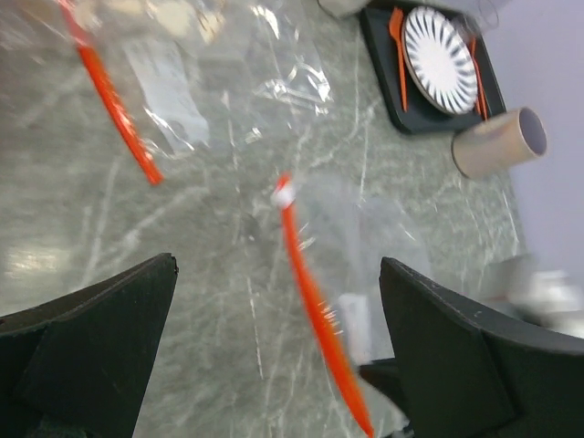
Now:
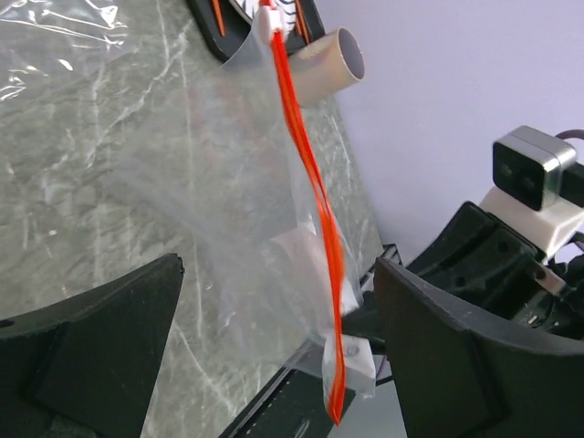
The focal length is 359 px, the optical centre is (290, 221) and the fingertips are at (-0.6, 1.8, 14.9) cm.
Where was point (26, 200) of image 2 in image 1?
[241, 211]
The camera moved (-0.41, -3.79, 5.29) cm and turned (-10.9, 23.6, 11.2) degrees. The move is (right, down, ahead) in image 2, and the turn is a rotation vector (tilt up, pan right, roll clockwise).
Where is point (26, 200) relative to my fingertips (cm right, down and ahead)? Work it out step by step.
Match in image 1: (241, 211)
Lens distortion: small
Without the rotation = (241, 211) rotated by (10.9, -23.6, -11.2) degrees = (59, 162)
Parallax in y = 162 - 200 = -38 px
Pixels from centre = 162 - 221 = -59 px
Depth = (focal length * move down - pixels from centre * move ahead) / parallax = (359 * (-3.79) - (-59) * 5.29) / (-38) = (-1360.61 - (-312.11)) / (-38) = -1048.5 / (-38) = 27.6 cm
Right of the camera: about -20.7 cm
Down from the camera: about -1.6 cm
From the fingertips = (right, down, depth) - fingertips = (-20.7, -1.6, 27.6) - (-0.6, 1.8, 14.9) = (-20.1, -3.4, 12.7) cm
Between the fingers? no
